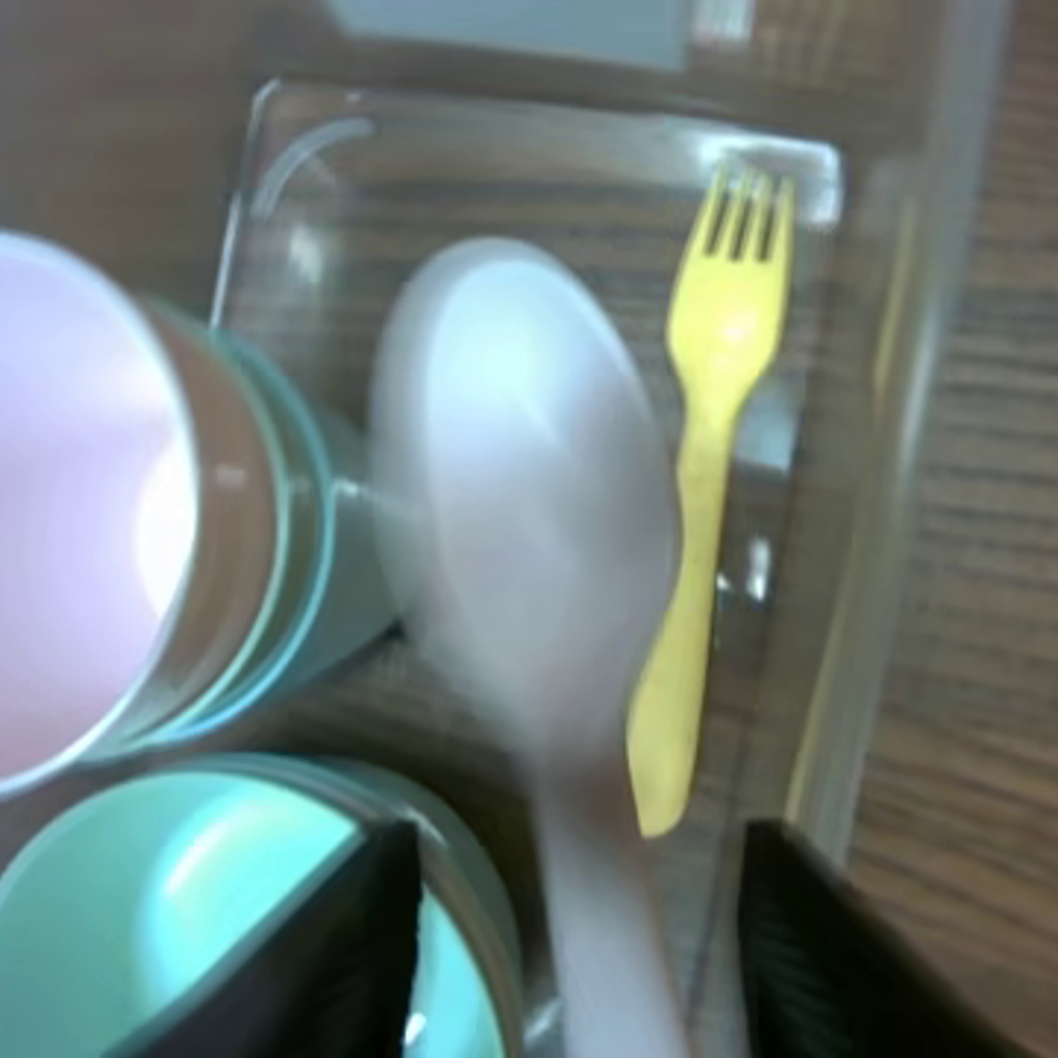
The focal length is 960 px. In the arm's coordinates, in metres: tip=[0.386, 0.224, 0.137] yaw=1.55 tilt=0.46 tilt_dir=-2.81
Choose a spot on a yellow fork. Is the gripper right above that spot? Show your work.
Yellow fork: pixel (736, 263)
Going straight down, the gripper lands at: (659, 671)
Gap right in the image ≈ 0.017 m
Gap up in the image ≈ 0.095 m
Image right, in the arm's axes = (cos(yaw), sin(yaw)) = (cos(1.55), sin(1.55)) = (0.021, 1.000)
Image up, in the arm's axes = (-sin(yaw), cos(yaw)) = (-1.000, 0.021)
Move = gap right × image right + gap up × image up = 0.017 × (0.021, 1.000) + 0.095 × (-1.000, 0.021) = (-0.095, 0.019) m
Goal = tip + move = (0.386, 0.224) + (-0.095, 0.019) = (0.291, 0.243) m
Distance to move = √((-0.095)² + 0.019²) = 0.097 m
Lined up (within 0.02 m)? 0.097 ≥ 0.02, so no
